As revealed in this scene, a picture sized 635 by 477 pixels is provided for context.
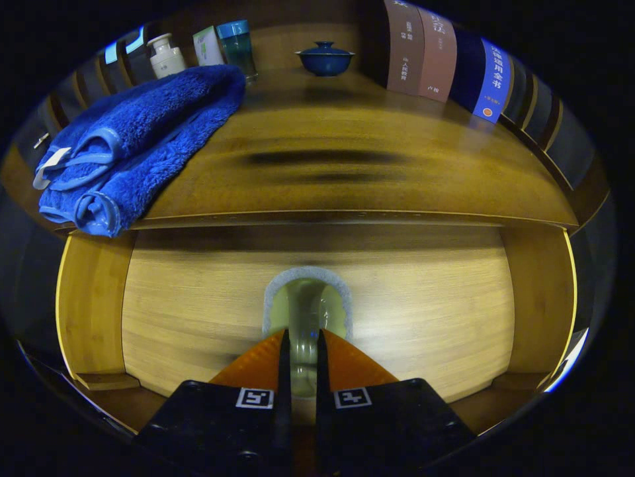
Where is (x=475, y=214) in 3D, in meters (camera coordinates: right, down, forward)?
(0.082, -0.015, 0.089)

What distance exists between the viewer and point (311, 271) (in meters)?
0.176

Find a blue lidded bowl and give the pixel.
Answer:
[325, 58]

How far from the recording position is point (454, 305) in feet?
0.602

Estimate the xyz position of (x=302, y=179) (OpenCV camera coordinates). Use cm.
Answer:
(-0.7, -3.2, 9.9)

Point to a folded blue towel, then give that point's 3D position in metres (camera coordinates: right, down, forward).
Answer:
(141, 139), at (-0.090, -0.062, 0.072)

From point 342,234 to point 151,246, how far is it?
0.237 meters

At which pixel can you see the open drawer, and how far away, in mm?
(195,311), 185 mm

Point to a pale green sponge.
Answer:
(305, 311)

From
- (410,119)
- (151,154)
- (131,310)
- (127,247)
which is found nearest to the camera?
(151,154)

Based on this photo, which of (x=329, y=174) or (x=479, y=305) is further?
(x=479, y=305)

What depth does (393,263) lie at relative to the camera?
0.205 metres

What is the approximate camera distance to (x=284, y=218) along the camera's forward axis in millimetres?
93

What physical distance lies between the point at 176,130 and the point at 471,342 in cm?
33.6

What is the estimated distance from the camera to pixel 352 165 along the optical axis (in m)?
0.103

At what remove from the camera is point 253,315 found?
7.28 inches

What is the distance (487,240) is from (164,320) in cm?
40.3

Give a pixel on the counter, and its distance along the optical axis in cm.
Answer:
(353, 172), 10.1 cm

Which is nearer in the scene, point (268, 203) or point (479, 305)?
point (268, 203)

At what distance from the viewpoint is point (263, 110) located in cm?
14.0

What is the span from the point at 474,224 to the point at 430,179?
3.7cm

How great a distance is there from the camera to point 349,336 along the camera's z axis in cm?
17.0
